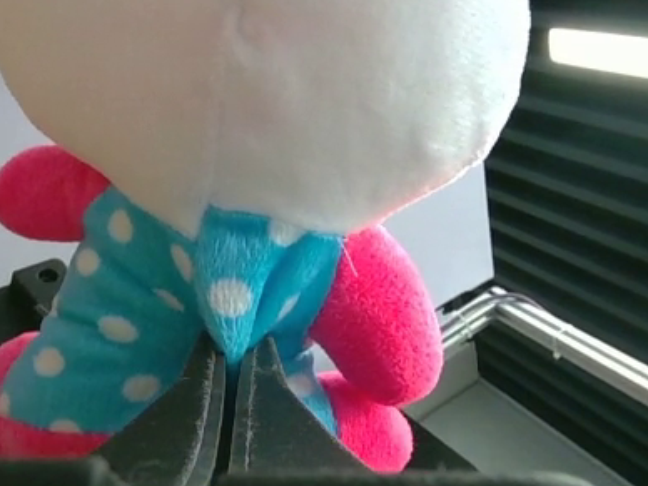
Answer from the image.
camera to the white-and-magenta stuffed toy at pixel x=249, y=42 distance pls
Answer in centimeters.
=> 10.6
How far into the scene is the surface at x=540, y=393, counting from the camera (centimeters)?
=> 329.3
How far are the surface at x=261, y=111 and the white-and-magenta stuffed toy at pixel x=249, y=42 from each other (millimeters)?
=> 11
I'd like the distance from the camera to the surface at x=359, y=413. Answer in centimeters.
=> 15.0
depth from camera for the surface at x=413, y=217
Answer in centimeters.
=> 91.7
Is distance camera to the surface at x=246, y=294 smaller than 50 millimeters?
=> no
